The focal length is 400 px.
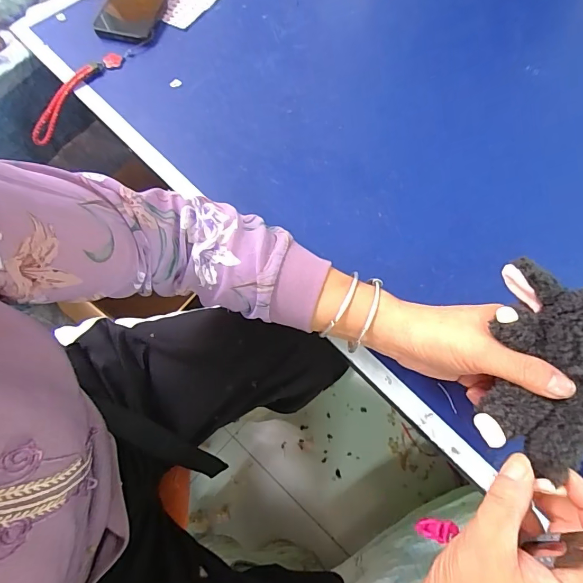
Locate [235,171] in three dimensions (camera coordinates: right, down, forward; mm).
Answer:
(-65, -138, 457)

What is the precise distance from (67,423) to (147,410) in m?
0.164

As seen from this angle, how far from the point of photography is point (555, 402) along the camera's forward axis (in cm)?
26.8

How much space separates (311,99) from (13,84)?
1.394ft

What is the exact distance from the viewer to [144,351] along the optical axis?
1.551 feet

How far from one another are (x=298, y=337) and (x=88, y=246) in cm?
23.8

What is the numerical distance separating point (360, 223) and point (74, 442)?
0.332 metres

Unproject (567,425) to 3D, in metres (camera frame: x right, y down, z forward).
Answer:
(0.181, 0.088, 0.261)

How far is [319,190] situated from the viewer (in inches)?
17.55

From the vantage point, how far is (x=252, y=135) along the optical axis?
473mm

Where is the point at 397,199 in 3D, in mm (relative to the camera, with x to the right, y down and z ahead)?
(117, -102, 441)

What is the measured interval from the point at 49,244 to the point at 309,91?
363mm

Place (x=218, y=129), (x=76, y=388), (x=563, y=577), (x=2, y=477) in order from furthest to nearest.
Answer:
(x=218, y=129)
(x=76, y=388)
(x=2, y=477)
(x=563, y=577)

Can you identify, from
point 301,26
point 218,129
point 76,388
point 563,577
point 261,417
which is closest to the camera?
point 563,577

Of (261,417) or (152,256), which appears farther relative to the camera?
(261,417)

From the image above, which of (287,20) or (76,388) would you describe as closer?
(76,388)

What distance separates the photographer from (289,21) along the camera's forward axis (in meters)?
0.544

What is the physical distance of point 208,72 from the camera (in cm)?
50.7

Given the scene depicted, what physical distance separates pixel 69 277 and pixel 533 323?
32.4 cm

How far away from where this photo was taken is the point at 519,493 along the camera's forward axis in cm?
24.4

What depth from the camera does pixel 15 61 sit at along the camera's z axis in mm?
545

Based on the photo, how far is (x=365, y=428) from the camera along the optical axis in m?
0.868

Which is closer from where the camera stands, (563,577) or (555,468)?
(563,577)
